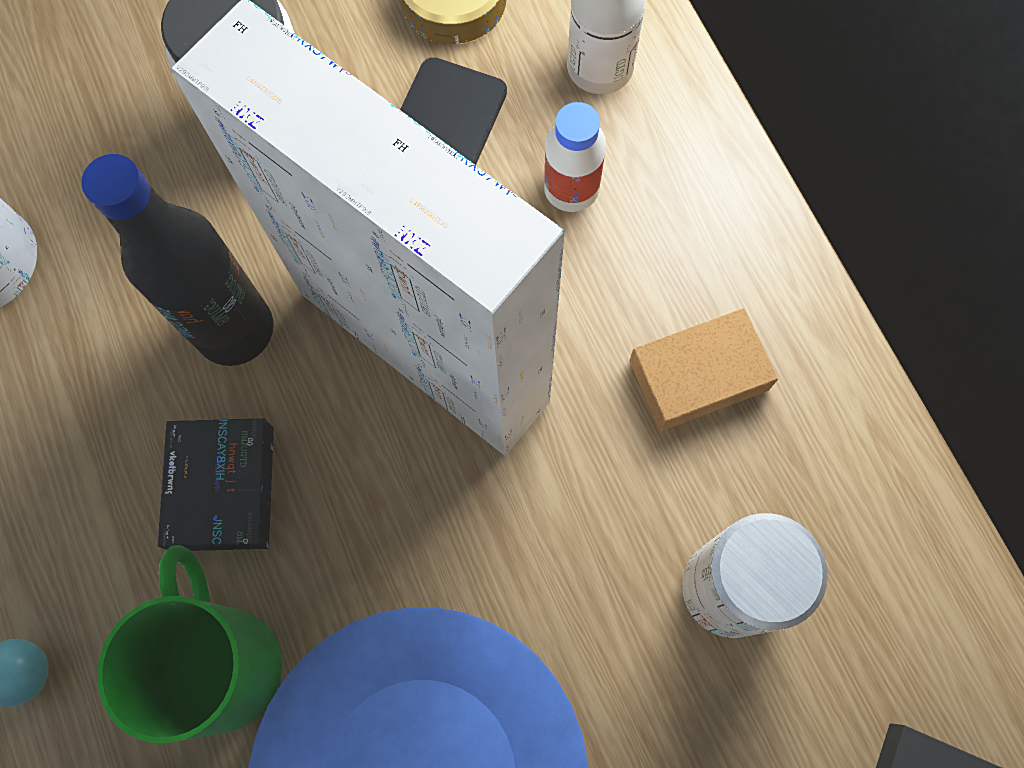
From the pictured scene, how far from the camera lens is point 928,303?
1148 millimetres

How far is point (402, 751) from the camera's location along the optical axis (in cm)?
66.1

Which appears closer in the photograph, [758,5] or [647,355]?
[647,355]

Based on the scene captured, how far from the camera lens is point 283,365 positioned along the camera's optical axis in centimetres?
74.0

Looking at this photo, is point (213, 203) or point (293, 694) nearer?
point (293, 694)

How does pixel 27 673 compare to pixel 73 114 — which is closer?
pixel 27 673

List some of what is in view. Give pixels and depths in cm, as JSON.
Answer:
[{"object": "bottle", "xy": [180, 264], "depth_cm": 59.2}, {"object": "box", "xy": [702, 369], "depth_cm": 70.4}]

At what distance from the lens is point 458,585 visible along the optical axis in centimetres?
69.4

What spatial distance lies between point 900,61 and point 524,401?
2.057ft

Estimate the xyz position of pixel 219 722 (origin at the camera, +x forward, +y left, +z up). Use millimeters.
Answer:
(586, 169, -196)

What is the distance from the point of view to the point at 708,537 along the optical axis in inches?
27.61

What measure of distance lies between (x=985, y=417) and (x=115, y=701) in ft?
3.109

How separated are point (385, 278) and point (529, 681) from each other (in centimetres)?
29.6

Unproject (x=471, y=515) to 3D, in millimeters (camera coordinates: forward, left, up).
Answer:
(708, 28, -92)

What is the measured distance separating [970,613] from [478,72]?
536 millimetres

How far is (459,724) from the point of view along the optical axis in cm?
66.5

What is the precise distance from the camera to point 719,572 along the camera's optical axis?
0.575 m

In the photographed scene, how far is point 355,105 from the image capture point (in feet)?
1.536
